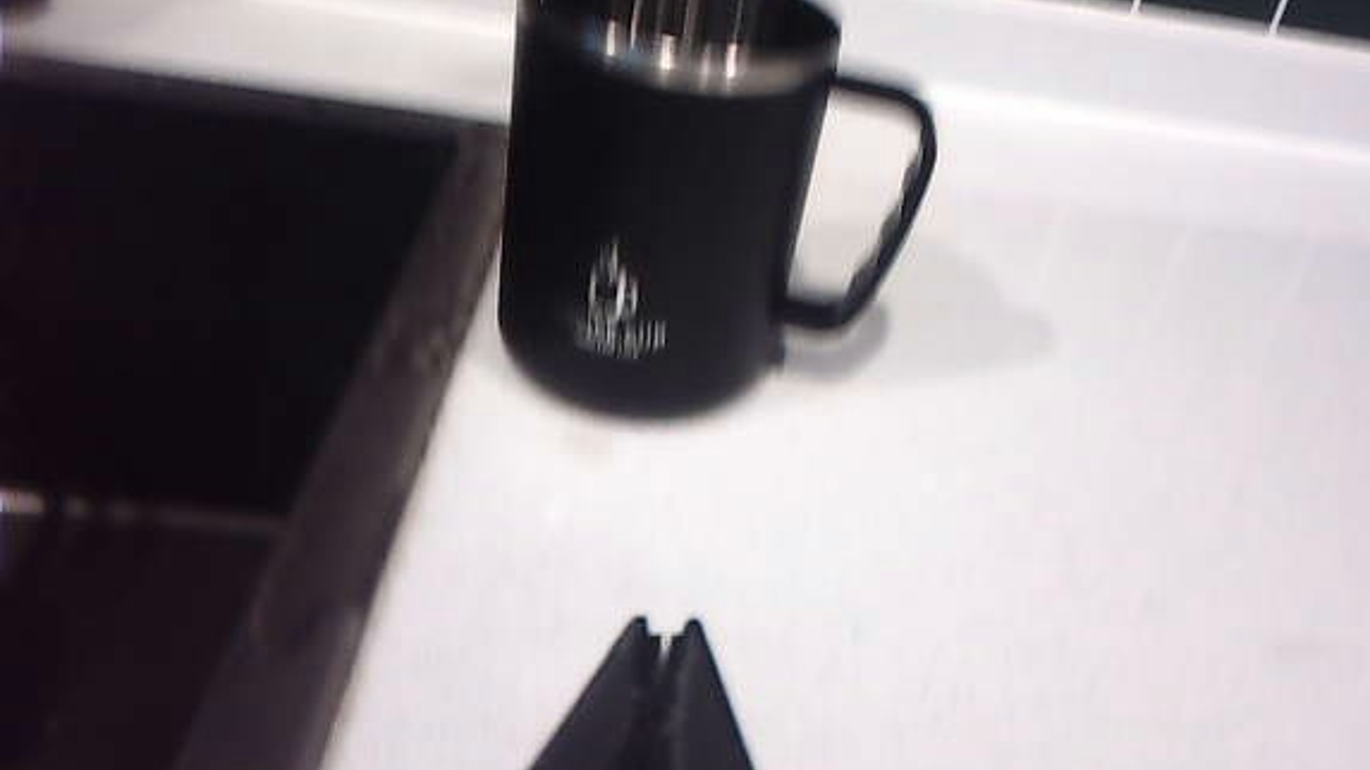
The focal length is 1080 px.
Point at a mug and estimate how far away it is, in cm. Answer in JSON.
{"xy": [677, 82], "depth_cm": 24.8}
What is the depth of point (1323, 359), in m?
0.404
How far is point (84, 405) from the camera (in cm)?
46.0
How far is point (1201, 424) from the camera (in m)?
0.352
